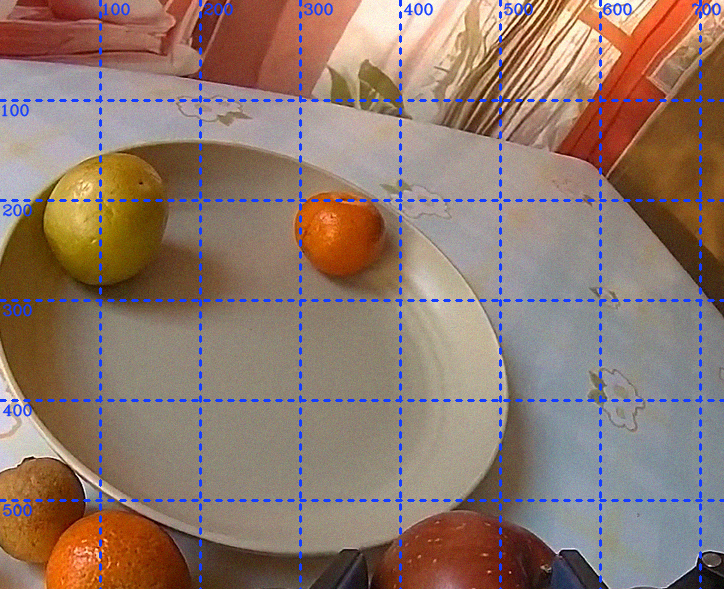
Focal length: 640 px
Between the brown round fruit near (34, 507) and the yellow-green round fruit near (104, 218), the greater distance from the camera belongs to the yellow-green round fruit.
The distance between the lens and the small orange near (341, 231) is 27.1 centimeters.
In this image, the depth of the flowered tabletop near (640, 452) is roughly 29.7 centimeters.
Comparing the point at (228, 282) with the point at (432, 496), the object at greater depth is the point at (228, 282).
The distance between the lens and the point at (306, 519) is 18.9 centimeters.
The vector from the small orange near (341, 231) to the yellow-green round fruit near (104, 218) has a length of 10.3 centimeters.
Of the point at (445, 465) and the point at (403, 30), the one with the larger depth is the point at (403, 30).
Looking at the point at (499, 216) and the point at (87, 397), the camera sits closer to the point at (87, 397).
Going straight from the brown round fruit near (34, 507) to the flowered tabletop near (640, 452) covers 27.6 centimeters.
